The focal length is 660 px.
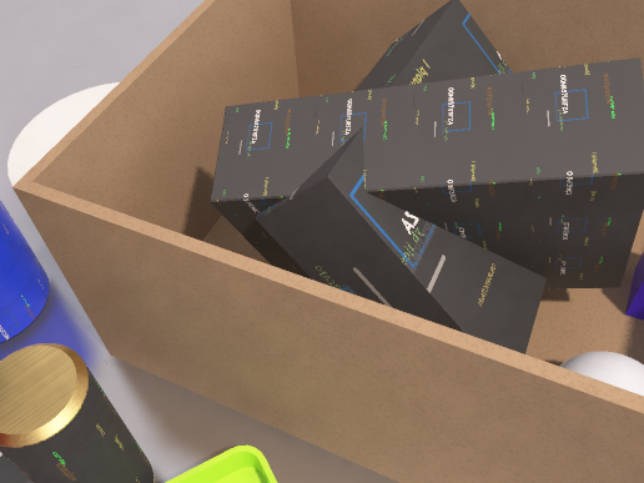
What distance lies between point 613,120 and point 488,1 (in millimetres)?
202

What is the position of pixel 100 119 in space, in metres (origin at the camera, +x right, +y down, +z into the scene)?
(-0.126, -0.069, 0.371)

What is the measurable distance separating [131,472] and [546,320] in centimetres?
29.0

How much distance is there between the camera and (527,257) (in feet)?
1.268

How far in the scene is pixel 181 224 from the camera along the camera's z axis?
488 millimetres

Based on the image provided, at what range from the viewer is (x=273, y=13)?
1.712ft

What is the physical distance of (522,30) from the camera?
474mm

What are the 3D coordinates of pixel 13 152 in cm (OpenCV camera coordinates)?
(-27.5, -7.9, 58.1)

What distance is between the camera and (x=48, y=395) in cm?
29.8

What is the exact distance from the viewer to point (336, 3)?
524 millimetres

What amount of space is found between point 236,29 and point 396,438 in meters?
0.305

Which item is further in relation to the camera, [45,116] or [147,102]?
[45,116]

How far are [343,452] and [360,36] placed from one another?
1.068 feet

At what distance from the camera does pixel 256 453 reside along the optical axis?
386 mm

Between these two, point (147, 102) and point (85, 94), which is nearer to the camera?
point (147, 102)

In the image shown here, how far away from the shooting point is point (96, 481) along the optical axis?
335mm

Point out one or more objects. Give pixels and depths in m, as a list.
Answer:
- box (467, 162): 0.316 m
- can (64, 434): 0.295 m
